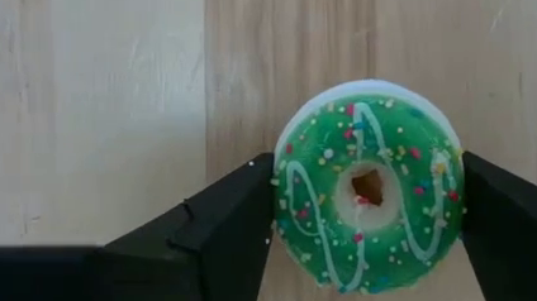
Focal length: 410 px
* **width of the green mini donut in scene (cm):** 4.1
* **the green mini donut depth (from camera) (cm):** 9.5
